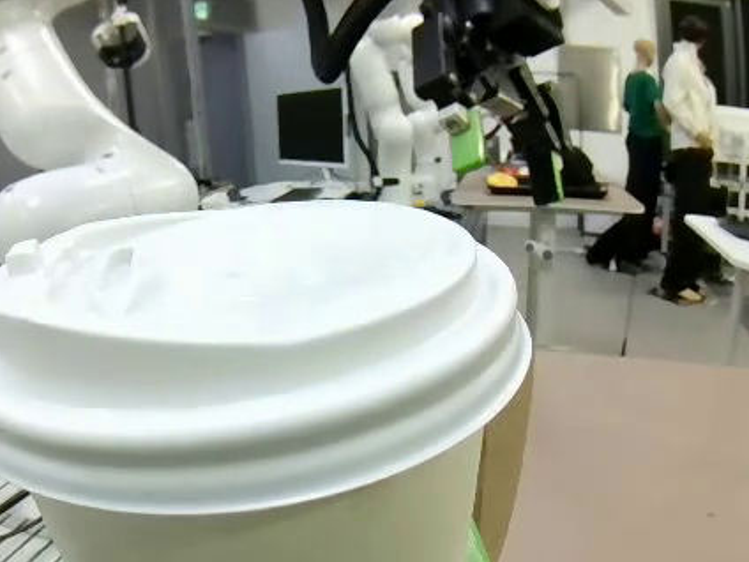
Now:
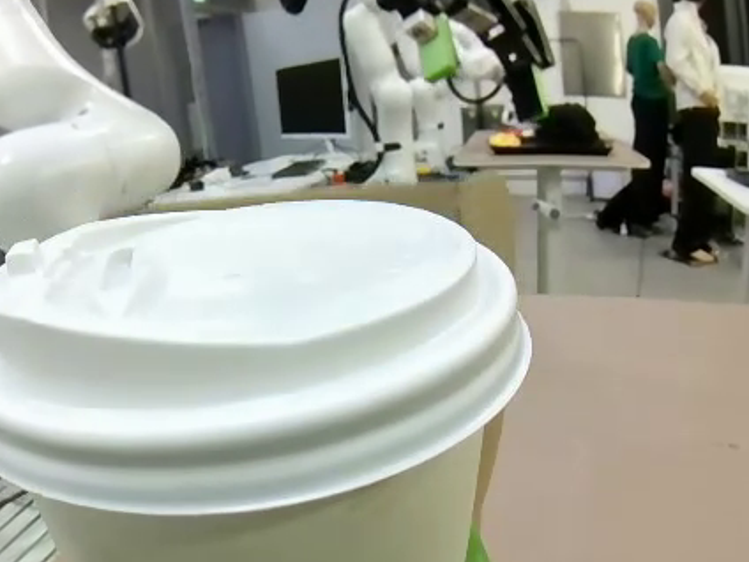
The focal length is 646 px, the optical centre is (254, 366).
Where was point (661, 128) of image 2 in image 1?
[655, 166]
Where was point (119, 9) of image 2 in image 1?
[127, 29]
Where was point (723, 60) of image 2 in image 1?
[719, 101]
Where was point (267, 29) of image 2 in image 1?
[268, 50]
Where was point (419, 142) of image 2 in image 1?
[416, 175]
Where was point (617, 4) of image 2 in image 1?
[616, 39]
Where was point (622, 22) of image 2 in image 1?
[621, 57]
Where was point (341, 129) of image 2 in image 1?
[339, 159]
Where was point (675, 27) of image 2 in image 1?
[674, 67]
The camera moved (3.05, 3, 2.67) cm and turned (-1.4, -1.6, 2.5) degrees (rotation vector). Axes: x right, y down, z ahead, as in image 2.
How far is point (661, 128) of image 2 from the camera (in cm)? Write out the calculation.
Same point in image 1: (655, 166)
Lens distortion: too large to triangulate
Depth ≈ 346.9 cm
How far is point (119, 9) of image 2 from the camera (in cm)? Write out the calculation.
Same point in image 1: (127, 29)
Lens distortion: too large to triangulate
Depth ≈ 189.7 cm
